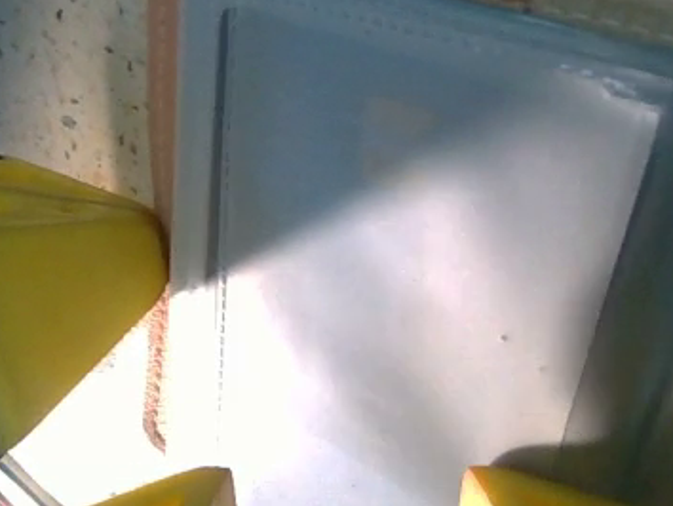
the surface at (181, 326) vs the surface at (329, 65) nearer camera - The surface at (329, 65).
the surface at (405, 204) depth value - 9 cm.
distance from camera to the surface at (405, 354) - 10 cm.
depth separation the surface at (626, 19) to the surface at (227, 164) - 4 cm.
